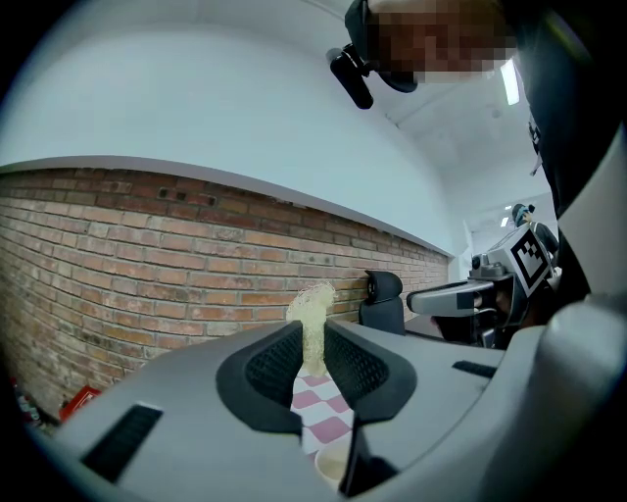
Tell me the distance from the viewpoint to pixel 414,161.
144.8 cm
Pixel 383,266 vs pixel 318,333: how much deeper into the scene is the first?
89.8 cm
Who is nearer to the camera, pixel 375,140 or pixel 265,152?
pixel 265,152
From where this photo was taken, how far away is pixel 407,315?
111.6 cm
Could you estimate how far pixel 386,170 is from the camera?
96.7 cm
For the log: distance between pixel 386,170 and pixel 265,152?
90.0 cm
